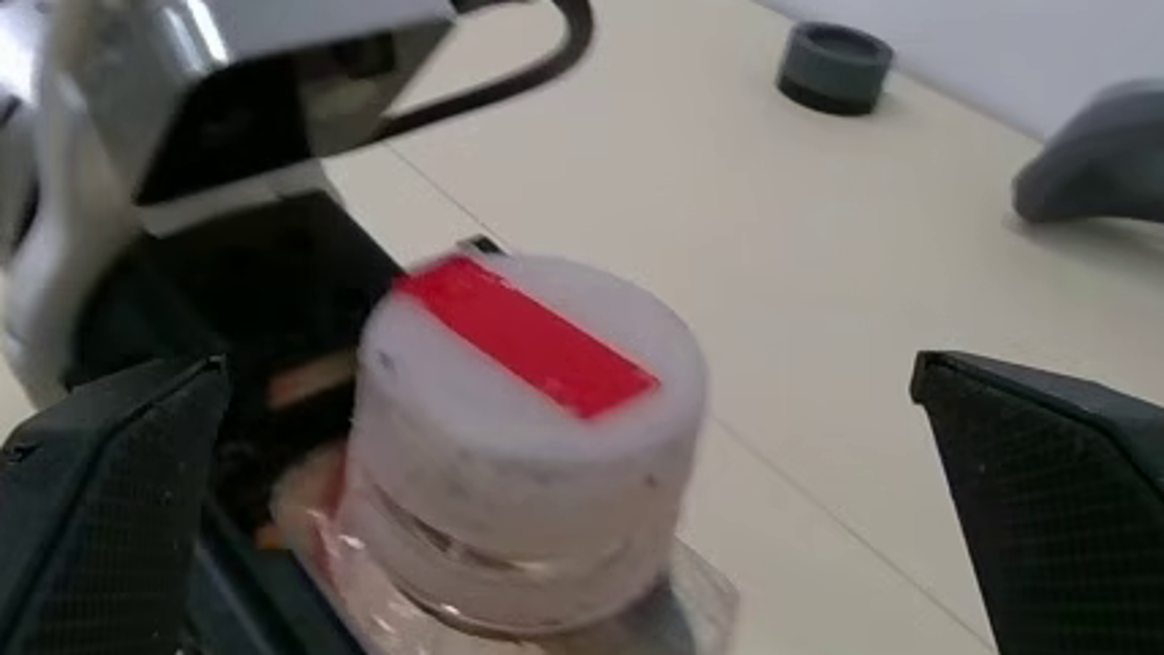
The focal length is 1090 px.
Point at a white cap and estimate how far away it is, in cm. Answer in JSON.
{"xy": [518, 506], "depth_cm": 10.4}
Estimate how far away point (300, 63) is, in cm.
12.3
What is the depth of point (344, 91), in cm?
13.6
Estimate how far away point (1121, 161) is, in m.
0.478
